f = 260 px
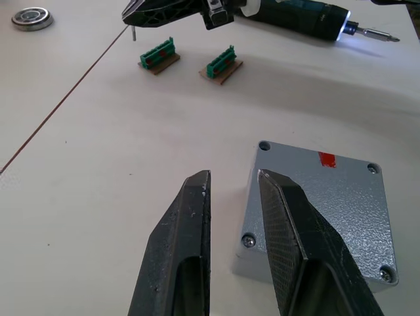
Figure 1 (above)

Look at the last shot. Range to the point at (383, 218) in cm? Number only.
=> 13.9
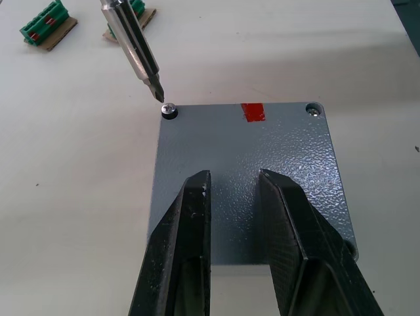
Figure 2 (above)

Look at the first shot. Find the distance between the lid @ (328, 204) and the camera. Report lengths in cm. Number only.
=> 14.5
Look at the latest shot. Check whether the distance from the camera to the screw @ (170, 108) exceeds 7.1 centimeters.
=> yes
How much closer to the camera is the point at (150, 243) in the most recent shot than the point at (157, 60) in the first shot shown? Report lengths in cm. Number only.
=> 22.9
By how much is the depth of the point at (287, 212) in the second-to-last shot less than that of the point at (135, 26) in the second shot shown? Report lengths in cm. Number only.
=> 2.6
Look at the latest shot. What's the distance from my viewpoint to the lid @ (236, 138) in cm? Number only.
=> 11.5
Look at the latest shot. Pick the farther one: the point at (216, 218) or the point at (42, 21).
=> point at (42, 21)
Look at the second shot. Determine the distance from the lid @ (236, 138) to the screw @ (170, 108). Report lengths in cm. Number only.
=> 3.3
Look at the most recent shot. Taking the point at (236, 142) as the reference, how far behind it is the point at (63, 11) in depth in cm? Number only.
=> 12.4
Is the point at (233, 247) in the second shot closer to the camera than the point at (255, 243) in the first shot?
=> yes
